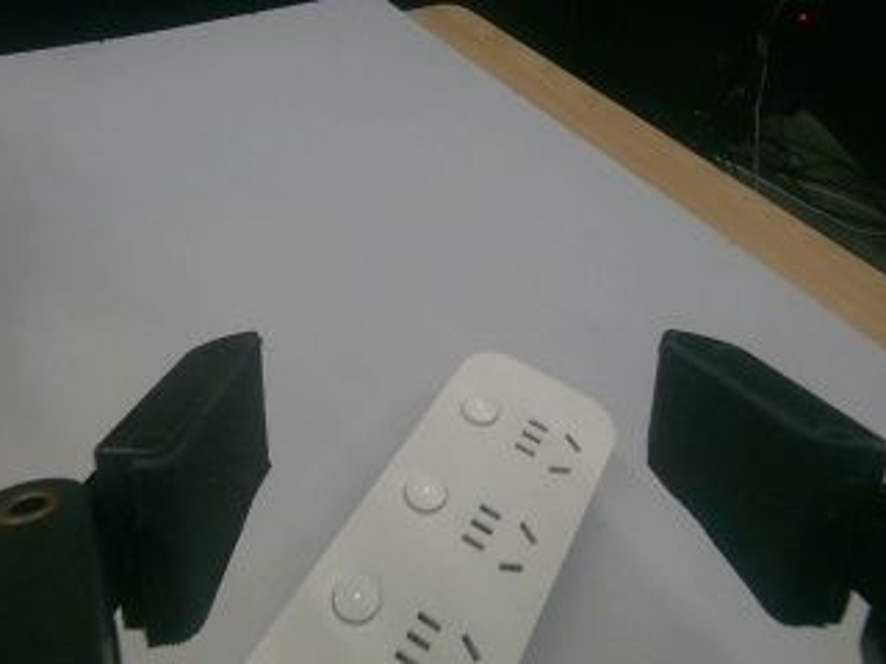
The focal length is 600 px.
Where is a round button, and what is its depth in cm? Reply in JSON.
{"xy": [358, 587], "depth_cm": 18.5}
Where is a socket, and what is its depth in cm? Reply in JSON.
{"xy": [427, 587], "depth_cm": 18.8}
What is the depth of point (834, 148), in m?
1.698
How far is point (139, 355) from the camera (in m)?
0.272
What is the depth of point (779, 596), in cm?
7.4
